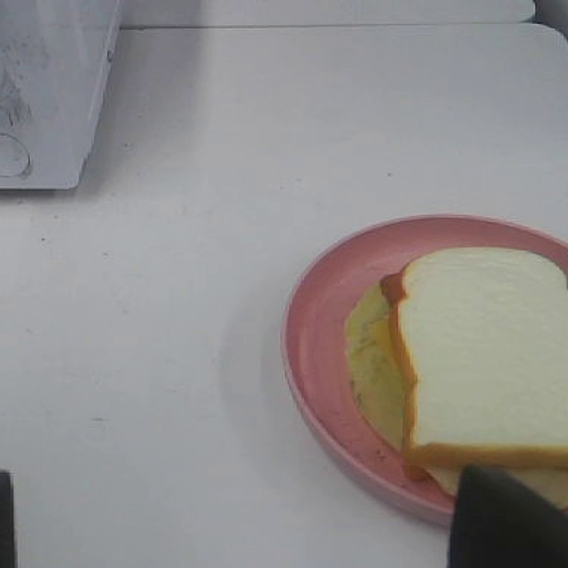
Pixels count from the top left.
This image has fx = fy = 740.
Operator: How far away along the pointing direction is the round pink plate at x=315, y=321 from the gripper fingertips?
Robot: 0.311m
Operator: Along the gripper's pointing direction, would the sandwich at x=510, y=360 lie beyond a 0.1m advance? (yes/no)
Robot: yes
Operator: The sandwich at x=510, y=360 sideways from the fingers: how far?
Robot: 0.143m to the right
Operator: how far is the round pink plate at x=315, y=321 off the gripper centerline, left or right?
Robot: 0.056m to the right
